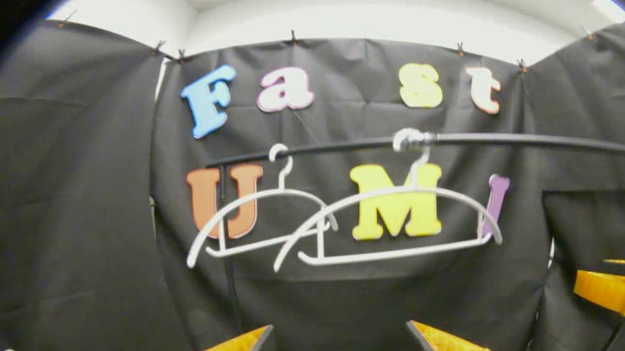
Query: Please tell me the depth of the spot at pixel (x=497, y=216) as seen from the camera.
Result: approximately 762 mm
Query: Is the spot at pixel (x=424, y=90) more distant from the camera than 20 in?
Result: yes
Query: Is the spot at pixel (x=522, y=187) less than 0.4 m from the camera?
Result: no
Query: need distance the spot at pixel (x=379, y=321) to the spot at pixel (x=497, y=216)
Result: approximately 632 mm
